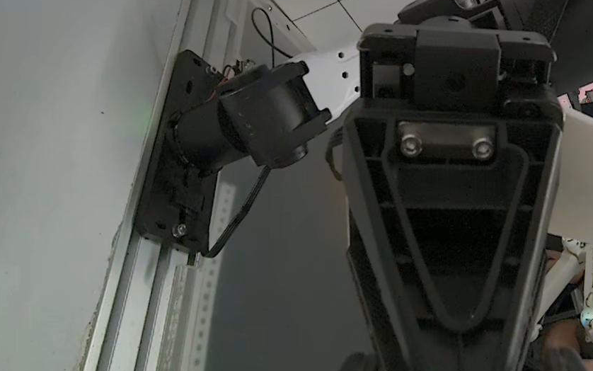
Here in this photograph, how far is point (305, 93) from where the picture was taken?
18.21 inches

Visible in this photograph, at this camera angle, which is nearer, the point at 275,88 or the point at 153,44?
the point at 275,88

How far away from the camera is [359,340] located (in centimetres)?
72.2

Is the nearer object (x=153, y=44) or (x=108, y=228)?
(x=108, y=228)

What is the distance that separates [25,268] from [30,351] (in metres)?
0.050

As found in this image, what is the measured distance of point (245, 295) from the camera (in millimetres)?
564

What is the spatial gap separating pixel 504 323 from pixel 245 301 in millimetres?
471

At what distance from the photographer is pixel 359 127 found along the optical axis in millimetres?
151

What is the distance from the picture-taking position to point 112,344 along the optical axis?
0.444 meters

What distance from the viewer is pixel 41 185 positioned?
425mm

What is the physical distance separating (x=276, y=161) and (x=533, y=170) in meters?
0.355

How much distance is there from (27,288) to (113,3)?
0.245m

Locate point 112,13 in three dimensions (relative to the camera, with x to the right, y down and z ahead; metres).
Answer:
(-0.165, -0.155, 0.506)

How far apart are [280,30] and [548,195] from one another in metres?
0.659

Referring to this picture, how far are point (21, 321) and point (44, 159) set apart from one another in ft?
0.343

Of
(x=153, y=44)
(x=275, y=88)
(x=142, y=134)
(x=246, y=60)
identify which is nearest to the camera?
(x=275, y=88)

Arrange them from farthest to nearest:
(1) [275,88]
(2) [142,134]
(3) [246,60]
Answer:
(3) [246,60] > (2) [142,134] > (1) [275,88]

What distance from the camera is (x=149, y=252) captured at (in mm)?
485

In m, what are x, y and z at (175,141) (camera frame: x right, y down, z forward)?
(-0.108, -0.044, 0.519)

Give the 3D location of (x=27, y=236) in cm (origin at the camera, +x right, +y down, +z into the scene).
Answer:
(-17.3, 2.7, 41.1)

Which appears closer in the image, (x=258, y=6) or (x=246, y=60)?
(x=246, y=60)

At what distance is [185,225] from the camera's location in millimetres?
506

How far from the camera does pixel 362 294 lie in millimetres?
149
